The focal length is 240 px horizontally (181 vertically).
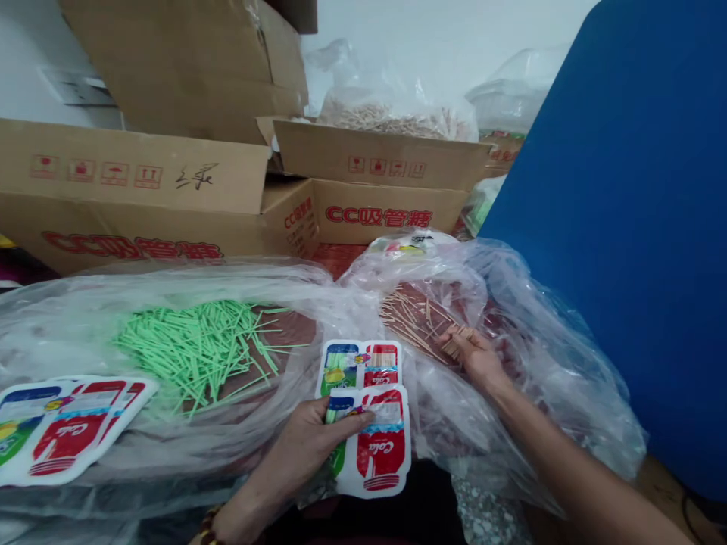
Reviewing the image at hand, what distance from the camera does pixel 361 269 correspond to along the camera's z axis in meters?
0.495

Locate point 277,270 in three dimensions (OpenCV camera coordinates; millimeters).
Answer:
(-155, -5, 455)

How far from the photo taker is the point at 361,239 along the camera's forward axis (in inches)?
30.87

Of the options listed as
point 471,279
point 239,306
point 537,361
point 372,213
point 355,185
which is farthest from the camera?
point 372,213

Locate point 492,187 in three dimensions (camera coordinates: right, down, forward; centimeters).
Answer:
(35.4, -31.3, 62.4)

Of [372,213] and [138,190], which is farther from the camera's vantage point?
[372,213]

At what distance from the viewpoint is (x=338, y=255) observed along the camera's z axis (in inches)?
28.86

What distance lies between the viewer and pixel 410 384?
362 mm

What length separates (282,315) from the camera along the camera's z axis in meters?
0.507

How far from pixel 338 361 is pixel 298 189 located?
457mm

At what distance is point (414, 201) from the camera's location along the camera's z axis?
0.637 meters

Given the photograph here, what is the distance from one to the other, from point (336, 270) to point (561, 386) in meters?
0.561

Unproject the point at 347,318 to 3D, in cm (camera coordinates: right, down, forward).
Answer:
(-2.7, 10.5, 41.6)

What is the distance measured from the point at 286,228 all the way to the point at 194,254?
17.6cm

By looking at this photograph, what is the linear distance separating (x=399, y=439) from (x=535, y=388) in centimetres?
26.1

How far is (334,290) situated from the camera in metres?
0.430

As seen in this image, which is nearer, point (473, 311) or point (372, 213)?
point (473, 311)

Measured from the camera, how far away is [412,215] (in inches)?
26.57

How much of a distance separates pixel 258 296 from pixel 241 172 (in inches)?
9.94

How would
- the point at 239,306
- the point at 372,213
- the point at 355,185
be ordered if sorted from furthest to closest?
1. the point at 372,213
2. the point at 355,185
3. the point at 239,306

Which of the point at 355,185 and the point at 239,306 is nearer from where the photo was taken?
the point at 239,306

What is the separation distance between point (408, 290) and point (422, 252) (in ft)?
0.439

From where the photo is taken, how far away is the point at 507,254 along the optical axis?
1.486 feet
